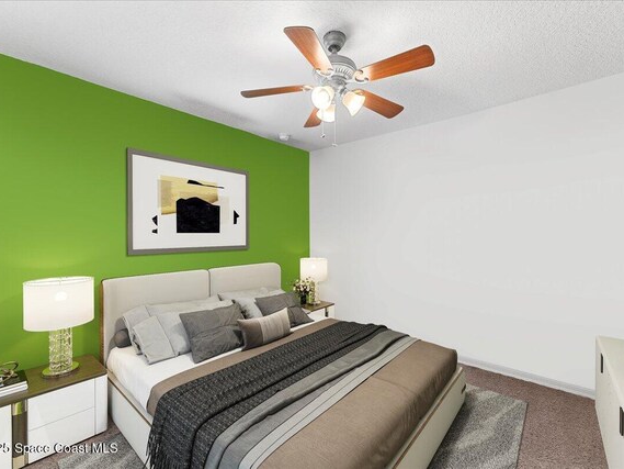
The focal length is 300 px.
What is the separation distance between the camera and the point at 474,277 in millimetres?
3271

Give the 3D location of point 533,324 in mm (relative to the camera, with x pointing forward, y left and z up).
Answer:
(2906, -2174, -880)

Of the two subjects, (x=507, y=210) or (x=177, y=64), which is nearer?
(x=177, y=64)

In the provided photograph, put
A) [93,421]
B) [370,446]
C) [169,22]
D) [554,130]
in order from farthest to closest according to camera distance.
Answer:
1. [554,130]
2. [93,421]
3. [169,22]
4. [370,446]

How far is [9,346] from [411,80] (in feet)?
12.2

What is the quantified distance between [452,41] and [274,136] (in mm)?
2478

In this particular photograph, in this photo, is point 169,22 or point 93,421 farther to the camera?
point 93,421

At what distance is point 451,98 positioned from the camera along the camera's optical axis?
2894 millimetres

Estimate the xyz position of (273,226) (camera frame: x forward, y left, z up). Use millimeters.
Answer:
(4200, 524, 108)

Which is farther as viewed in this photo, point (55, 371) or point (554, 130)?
point (554, 130)

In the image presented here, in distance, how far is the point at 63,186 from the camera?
250 centimetres

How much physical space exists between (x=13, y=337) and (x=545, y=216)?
4537 mm

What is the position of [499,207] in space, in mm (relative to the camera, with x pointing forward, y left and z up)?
(3100, -1958, 287)

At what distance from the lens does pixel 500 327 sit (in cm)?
310

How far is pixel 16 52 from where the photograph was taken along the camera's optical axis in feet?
7.19

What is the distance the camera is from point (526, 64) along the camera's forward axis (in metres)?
2.30

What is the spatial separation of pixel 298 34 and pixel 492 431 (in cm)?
290

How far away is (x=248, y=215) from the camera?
3.82 m

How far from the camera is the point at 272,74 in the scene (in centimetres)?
244

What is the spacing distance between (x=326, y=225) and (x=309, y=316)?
162cm

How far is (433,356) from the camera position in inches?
90.7

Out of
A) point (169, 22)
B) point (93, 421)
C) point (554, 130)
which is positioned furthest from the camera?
point (554, 130)

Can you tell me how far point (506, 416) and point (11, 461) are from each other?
343 cm
